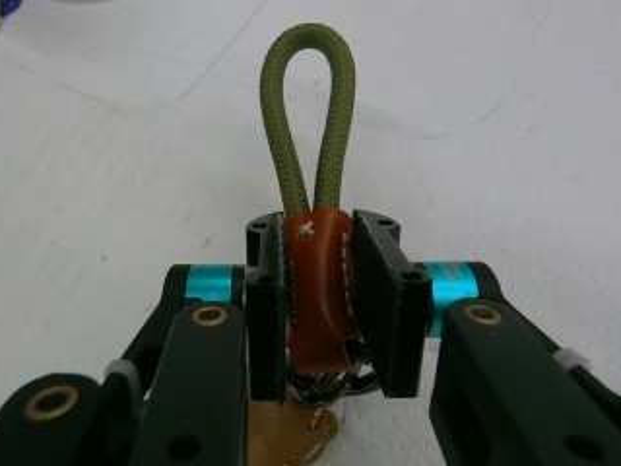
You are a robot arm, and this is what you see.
From the viewpoint of this shot, is the spot at (x=148, y=20) under 100 mm away?
no
Tell me how far into the scene the spot at (x=614, y=383) sits, measured from the camera. (Unit: millimeters)
approx. 130 mm
Give the depth of the spot at (x=183, y=70) relative to the camera. (Unit: millimeters)
approx. 207 mm
I'd like the distance from the camera to the spot at (x=22, y=68). (Unit: millimeters)
approx. 225 mm
